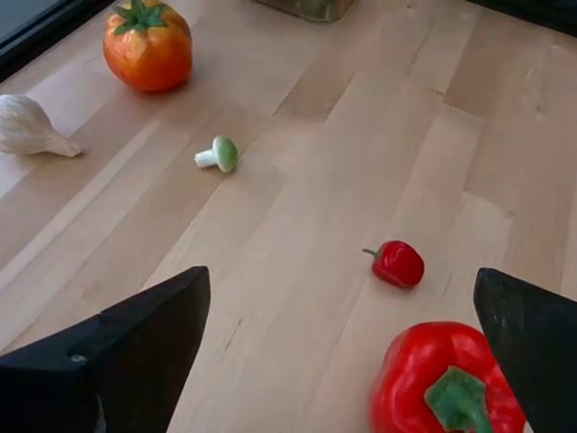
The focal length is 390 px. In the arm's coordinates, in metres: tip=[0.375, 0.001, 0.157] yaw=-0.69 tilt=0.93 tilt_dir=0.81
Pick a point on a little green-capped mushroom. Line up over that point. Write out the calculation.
Little green-capped mushroom: at (218, 153)
Going straight down, the gripper lands at: (302, 391)
Gap right in the picture ≈ -0.071 m
Gap up in the picture ≈ 0.172 m
Picture right, in the arm's axes = (cos(yaw), sin(yaw)) = (cos(-0.69), sin(-0.69)) = (0.771, -0.637)
Picture up, in the arm's axes = (-sin(yaw), cos(yaw)) = (0.637, 0.771)
Move = gap right × picture right + gap up × picture up = -0.071 × (0.771, -0.637) + 0.172 × (0.637, 0.771) = (0.055, 0.178) m
New position = tip + move = (0.375, 0.001) + (0.055, 0.178) = (0.430, 0.179) m
Distance to move = √(0.055² + 0.178²) = 0.186 m
Already lined up (within 0.02 m)? 0.186 ≥ 0.02, so no
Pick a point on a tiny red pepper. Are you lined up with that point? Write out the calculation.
Tiny red pepper: at (397, 261)
Going straight down, the gripper lands at: (302, 391)
Gap right in the picture ≈ 0.065 m
Gap up in the picture ≈ 0.083 m
Picture right, in the arm's axes = (cos(yaw), sin(yaw)) = (cos(-0.69), sin(-0.69)) = (0.771, -0.637)
Picture up, in the arm's axes = (-sin(yaw), cos(yaw)) = (0.637, 0.771)
Move = gap right × picture right + gap up × picture up = 0.065 × (0.771, -0.637) + 0.083 × (0.637, 0.771) = (0.103, 0.023) m
New position = tip + move = (0.375, 0.001) + (0.103, 0.023) = (0.478, 0.024) m
Distance to move = √(0.103² + 0.023²) = 0.106 m
Lined up (within 0.02 m)? 0.106 ≥ 0.02, so no
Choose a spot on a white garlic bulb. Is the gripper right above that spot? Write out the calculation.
White garlic bulb: at (23, 126)
Going straight down, the gripper lands at: (302, 391)
Gap right in the picture ≈ -0.219 m
Gap up in the picture ≈ 0.179 m
Picture right, in the arm's axes = (cos(yaw), sin(yaw)) = (cos(-0.69), sin(-0.69)) = (0.771, -0.637)
Picture up, in the arm's axes = (-sin(yaw), cos(yaw)) = (0.637, 0.771)
Move = gap right × picture right + gap up × picture up = -0.219 × (0.771, -0.637) + 0.179 × (0.637, 0.771) = (-0.055, 0.278) m
New position = tip + move = (0.375, 0.001) + (-0.055, 0.278) = (0.320, 0.279) m
Distance to move = √((-0.055)² + 0.278²) = 0.283 m
Lined up (within 0.02 m)? 0.283 ≥ 0.02, so no
